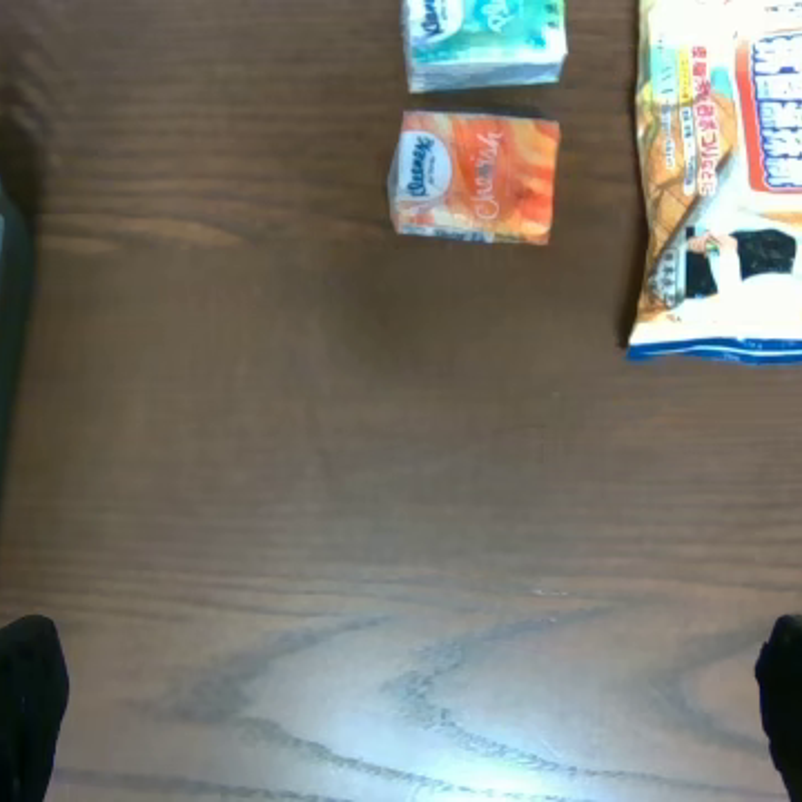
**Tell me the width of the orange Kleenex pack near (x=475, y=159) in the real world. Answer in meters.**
The orange Kleenex pack near (x=475, y=159) measures 0.073 meters across.

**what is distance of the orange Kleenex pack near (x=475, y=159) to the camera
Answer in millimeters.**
The orange Kleenex pack near (x=475, y=159) has a depth from the camera of 325 millimeters.

